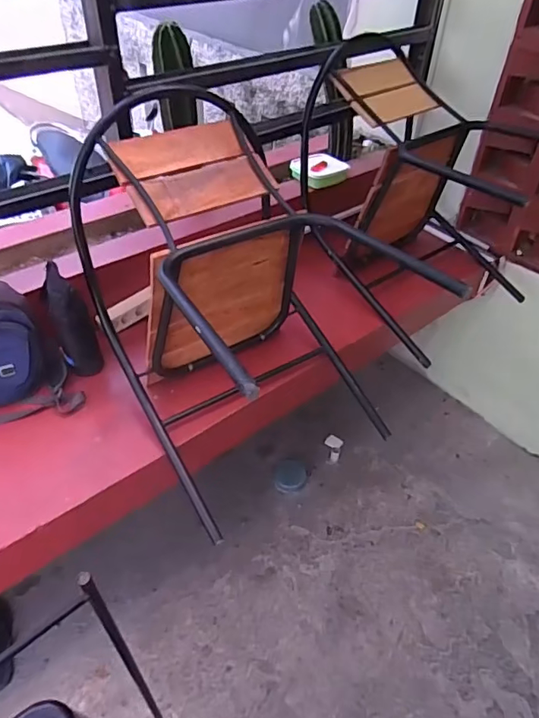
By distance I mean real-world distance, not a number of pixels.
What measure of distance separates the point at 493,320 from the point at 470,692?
4.041 ft

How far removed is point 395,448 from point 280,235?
1267 mm

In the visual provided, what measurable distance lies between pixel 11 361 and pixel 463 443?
169.9cm

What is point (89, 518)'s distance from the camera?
1.07 metres

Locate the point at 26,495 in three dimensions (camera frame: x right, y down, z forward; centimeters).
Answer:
(-51.7, 29.0, 105.3)

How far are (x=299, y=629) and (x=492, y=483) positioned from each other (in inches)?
36.80

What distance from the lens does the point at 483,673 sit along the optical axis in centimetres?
153.5

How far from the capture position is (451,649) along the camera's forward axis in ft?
4.99

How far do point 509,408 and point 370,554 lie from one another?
0.88 m

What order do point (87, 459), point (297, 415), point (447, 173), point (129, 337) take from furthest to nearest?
point (297, 415), point (447, 173), point (129, 337), point (87, 459)

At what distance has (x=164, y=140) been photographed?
107.0 centimetres

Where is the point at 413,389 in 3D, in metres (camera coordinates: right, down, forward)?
(0.650, 0.139, 2.239)

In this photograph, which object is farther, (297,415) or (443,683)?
(297,415)

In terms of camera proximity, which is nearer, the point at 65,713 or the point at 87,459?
the point at 65,713

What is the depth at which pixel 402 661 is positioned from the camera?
4.941 feet

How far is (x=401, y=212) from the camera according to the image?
1612 mm

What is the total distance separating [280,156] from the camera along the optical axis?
2.15 metres

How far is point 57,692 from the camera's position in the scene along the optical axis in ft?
4.70

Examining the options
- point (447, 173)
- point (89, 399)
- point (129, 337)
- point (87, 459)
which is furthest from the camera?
point (447, 173)

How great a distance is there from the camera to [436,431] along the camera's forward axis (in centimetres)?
209.5

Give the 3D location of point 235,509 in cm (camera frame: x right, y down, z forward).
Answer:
(-12.8, 56.9, 187.2)

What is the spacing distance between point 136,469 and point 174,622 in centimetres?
76.0

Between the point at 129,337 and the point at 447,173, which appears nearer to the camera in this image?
the point at 129,337
